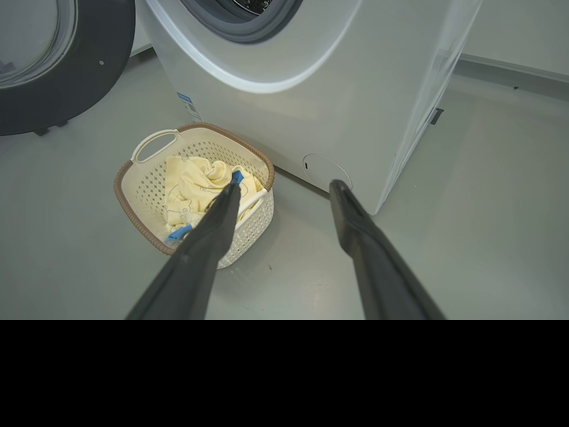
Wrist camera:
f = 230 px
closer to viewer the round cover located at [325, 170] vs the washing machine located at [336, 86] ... washing machine
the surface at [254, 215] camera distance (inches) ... 14
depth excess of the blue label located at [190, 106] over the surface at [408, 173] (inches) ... 4
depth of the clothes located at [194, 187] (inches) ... 19
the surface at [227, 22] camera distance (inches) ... 14
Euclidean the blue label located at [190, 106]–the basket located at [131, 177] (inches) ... 10
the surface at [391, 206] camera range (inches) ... 18
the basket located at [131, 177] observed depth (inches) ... 17
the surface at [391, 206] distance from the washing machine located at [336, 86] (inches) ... 12
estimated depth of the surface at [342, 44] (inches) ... 10
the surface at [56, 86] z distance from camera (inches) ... 15
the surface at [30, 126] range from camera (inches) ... 16
